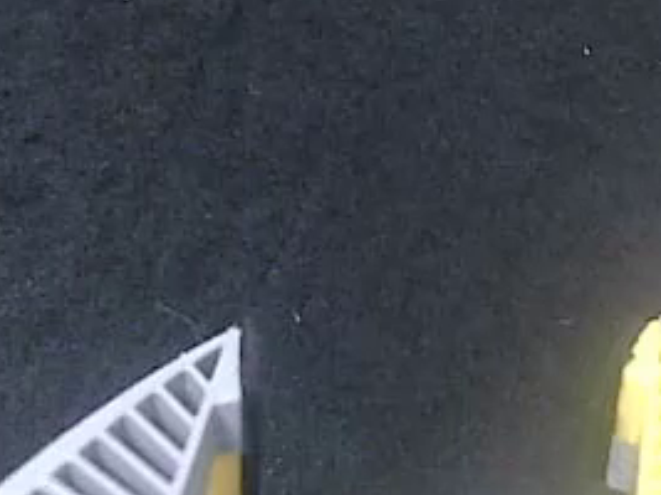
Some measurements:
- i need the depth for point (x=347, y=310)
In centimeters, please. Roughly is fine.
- 21cm or so.
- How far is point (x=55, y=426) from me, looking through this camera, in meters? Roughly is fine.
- 0.19m, roughly.
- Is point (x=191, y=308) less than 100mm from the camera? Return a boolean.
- False
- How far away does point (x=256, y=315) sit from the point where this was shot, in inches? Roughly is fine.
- The depth is 8in.
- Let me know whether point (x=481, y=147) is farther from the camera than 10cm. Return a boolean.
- True
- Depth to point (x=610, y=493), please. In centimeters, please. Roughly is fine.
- Maybe 20cm.
